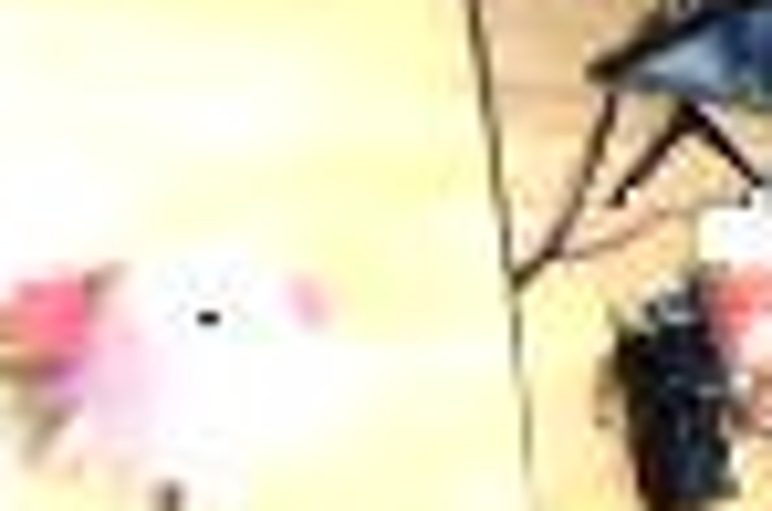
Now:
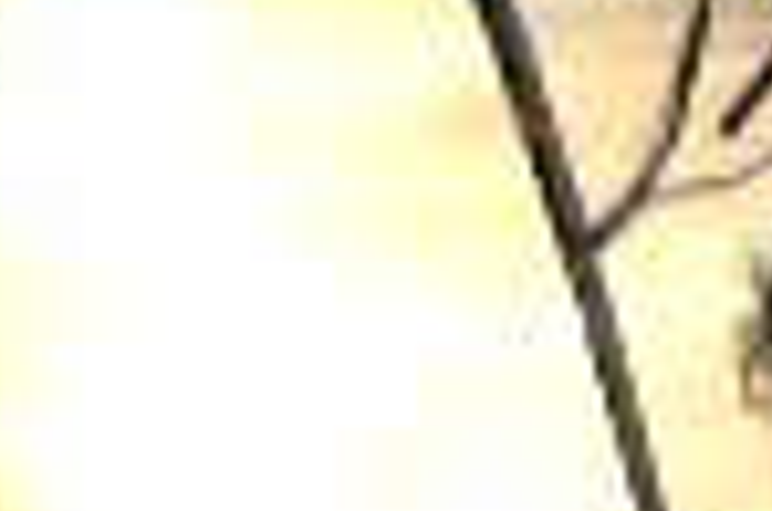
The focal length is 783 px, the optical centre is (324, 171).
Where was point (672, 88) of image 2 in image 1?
[582, 162]
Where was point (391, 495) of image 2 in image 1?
[382, 470]
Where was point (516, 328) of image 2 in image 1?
[472, 350]
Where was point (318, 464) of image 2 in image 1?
[338, 442]
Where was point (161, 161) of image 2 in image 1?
[251, 179]
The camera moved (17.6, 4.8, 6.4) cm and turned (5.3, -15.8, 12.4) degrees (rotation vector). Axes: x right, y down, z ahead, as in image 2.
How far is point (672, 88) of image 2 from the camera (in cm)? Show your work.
In image 1: (582, 162)
Lens distortion: too large to triangulate
Depth ~ 61.6 cm
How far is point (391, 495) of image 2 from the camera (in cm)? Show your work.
In image 1: (382, 470)
Lens distortion: too large to triangulate
Depth ~ 37.0 cm
